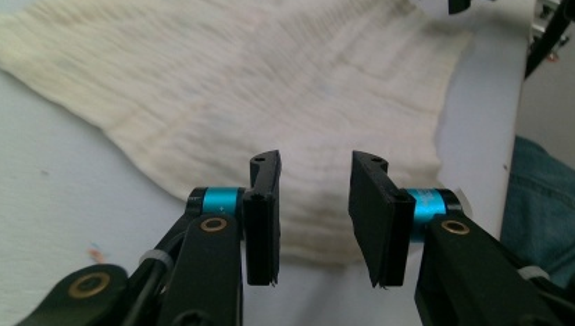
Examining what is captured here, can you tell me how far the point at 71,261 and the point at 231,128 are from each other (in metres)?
0.10

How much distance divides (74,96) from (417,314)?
21.1cm

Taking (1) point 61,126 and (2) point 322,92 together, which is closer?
(1) point 61,126

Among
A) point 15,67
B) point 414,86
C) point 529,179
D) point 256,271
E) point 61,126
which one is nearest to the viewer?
point 256,271

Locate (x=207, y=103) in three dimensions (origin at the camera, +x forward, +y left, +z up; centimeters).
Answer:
(18.4, 4.9, 3.7)

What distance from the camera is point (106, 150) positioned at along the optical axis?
0.503 ft

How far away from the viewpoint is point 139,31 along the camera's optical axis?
0.22 m

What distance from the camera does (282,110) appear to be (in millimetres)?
190

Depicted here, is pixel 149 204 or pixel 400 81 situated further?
pixel 400 81

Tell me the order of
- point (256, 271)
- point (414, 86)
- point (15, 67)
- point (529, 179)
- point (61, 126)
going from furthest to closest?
point (529, 179) → point (414, 86) → point (15, 67) → point (61, 126) → point (256, 271)

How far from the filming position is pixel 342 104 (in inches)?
7.92

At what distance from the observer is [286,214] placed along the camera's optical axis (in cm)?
14.7

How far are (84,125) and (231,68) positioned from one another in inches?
3.77

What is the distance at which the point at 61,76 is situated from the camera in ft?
0.59

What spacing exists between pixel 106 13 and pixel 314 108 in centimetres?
17.7

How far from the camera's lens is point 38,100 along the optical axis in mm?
167

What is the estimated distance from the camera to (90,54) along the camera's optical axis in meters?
0.20

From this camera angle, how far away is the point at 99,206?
0.14 m

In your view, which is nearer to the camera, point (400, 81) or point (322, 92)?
point (322, 92)

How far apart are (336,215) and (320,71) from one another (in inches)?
4.58

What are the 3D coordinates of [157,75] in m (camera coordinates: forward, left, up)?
(0.192, 0.083, 0.056)

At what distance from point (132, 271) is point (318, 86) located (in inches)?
6.12

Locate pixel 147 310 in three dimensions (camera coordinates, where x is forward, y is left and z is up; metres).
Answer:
(0.056, 0.026, -0.027)
